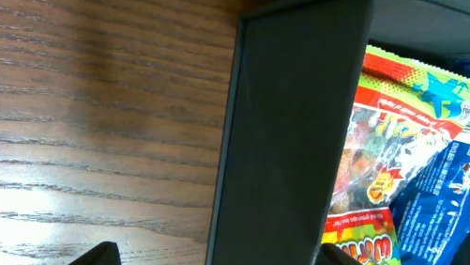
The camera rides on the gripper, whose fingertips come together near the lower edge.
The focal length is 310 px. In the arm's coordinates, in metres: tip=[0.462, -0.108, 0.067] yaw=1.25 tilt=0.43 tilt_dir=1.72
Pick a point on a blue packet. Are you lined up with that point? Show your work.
Blue packet: at (436, 205)
Spot straight below the gripper: (162, 180)
Offset right in the image ~ 0.171 m
Offset up in the image ~ -0.029 m
Image right, in the arm's axes = (cos(yaw), sin(yaw)) = (cos(1.25), sin(1.25)) = (0.315, 0.949)
Image up, in the arm's axes = (-sin(yaw), cos(yaw)) = (-0.949, 0.315)
Move = offset right * image right + offset up * image up = 0.171 * (0.315, 0.949) + (-0.029) * (-0.949, 0.315) = (0.081, 0.153) m
Target = tip + move = (0.462, -0.108) + (0.081, 0.153) = (0.543, 0.045) m
Distance to move = sqrt(0.081**2 + 0.153**2) = 0.173 m
Lined up (within 0.02 m)? 0.173 >= 0.02, so no
